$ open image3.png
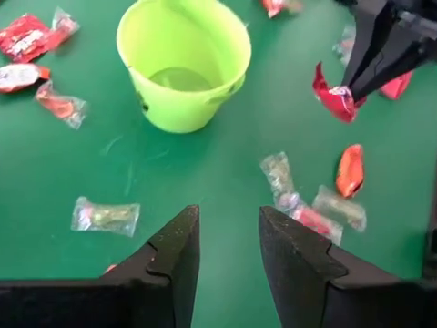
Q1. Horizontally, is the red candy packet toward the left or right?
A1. Right

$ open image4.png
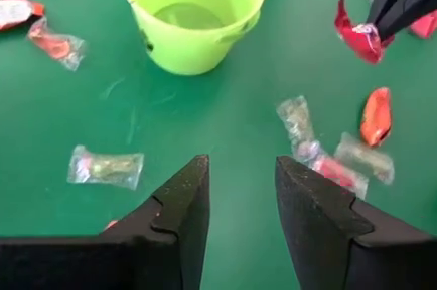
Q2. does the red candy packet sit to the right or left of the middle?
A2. Right

